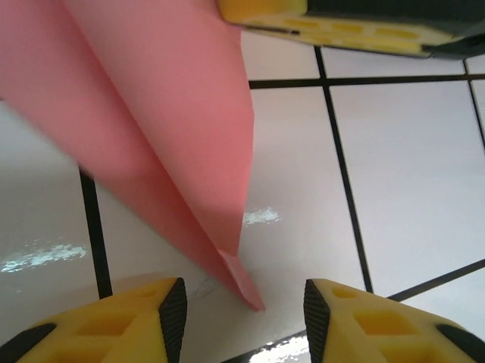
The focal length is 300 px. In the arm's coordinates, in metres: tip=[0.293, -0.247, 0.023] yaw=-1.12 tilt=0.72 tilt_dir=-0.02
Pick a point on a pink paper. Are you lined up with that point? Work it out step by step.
Pink paper: at (135, 85)
Where the gripper would land if lowered vertically: (231, 285)
Gap right in the picture ≈ -0.036 m
Gap up in the picture ≈ 0.068 m
Picture right, in the arm's axes = (cos(yaw), sin(yaw)) = (cos(-1.12), sin(-1.12)) = (0.436, -0.900)
Picture up, in the arm's axes = (-sin(yaw), cos(yaw)) = (0.900, 0.436)
Move = gap right × picture right + gap up × picture up = -0.036 × (0.436, -0.900) + 0.068 × (0.900, 0.436) = (0.046, 0.062) m
New position = tip + move = (0.293, -0.247) + (0.046, 0.062) = (0.339, -0.185) m
Length of the move = √(0.046² + 0.062²) = 0.077 m
Lined up (within 0.02 m)? 0.077 ≥ 0.02, so no
